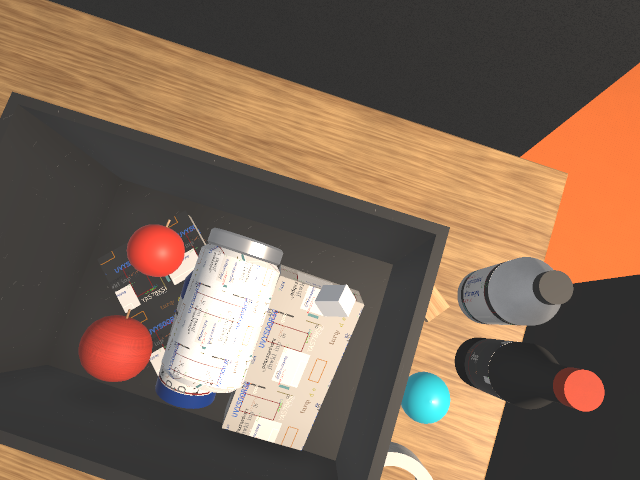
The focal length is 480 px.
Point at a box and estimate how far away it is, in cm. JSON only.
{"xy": [290, 363], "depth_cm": 50.1}
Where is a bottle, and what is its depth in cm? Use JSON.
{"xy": [526, 375], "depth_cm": 41.4}
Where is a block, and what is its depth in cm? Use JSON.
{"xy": [335, 300], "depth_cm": 44.8}
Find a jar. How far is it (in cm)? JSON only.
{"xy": [222, 312], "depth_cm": 39.8}
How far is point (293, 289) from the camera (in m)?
0.481
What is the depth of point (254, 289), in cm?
40.8
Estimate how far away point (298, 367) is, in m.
0.503
